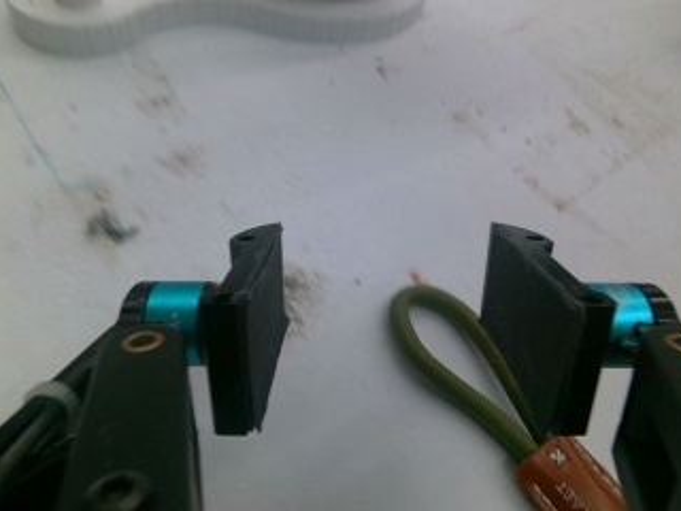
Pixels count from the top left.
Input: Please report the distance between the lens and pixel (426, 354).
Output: Roughly 15.7cm.
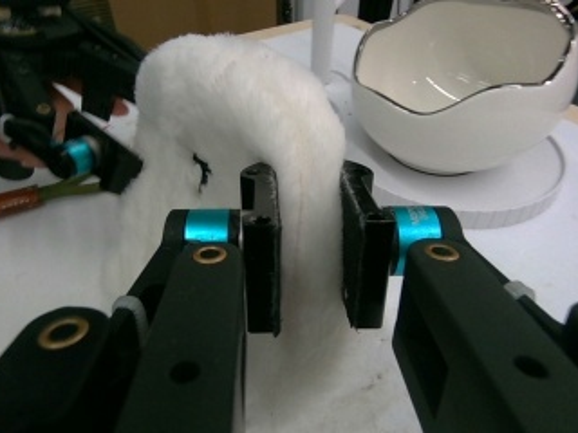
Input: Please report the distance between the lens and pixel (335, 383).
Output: Roughly 18.2cm.
